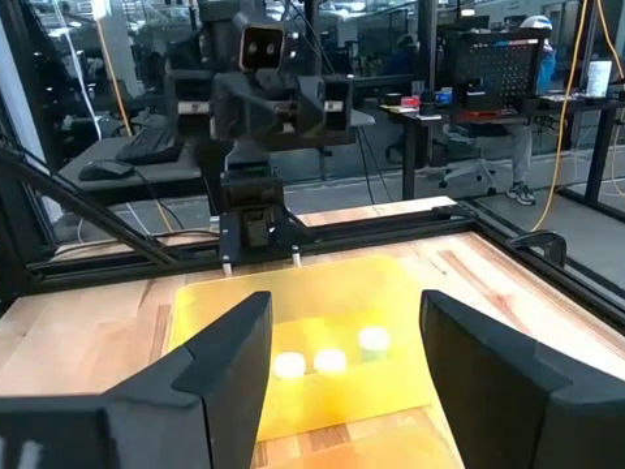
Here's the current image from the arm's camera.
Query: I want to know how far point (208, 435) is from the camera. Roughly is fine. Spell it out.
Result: six centimetres
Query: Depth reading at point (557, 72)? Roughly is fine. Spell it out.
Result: two hundred sixty-nine centimetres
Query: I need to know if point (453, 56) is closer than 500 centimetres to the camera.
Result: yes
